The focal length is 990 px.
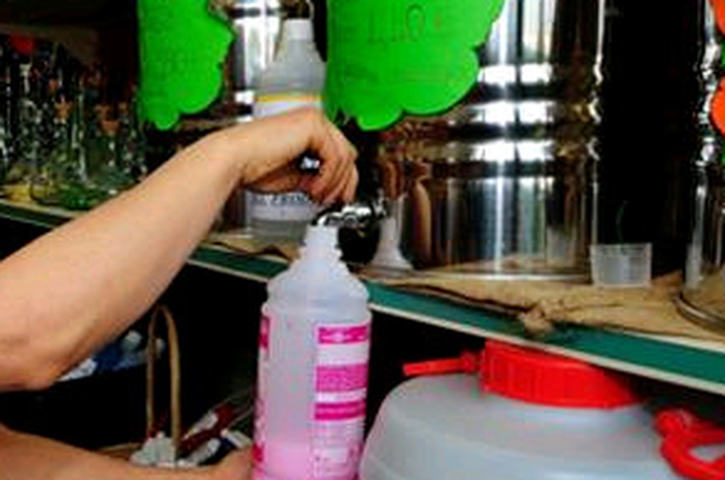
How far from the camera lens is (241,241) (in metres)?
1.15

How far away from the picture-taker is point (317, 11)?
1262 mm

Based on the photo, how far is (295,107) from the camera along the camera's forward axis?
3.55 feet

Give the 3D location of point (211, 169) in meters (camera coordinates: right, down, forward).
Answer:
(-0.14, -0.06, 0.87)

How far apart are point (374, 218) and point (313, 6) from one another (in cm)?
40

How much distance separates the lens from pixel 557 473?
2.44ft

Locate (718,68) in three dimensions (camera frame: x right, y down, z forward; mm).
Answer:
(218, -108, 670)

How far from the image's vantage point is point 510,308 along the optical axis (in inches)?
29.2

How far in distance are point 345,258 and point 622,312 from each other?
13.6 inches

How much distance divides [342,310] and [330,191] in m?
0.14

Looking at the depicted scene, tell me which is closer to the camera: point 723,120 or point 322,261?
point 723,120

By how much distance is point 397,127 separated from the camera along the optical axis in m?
0.87

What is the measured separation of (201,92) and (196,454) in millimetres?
640

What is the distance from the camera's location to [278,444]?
95 cm

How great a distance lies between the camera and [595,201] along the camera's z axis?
85 centimetres

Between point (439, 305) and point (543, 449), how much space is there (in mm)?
136

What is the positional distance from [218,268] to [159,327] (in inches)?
38.3

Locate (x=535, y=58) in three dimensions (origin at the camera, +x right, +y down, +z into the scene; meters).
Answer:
(0.13, -0.15, 0.82)

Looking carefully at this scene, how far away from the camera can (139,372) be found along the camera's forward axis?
79.2 inches
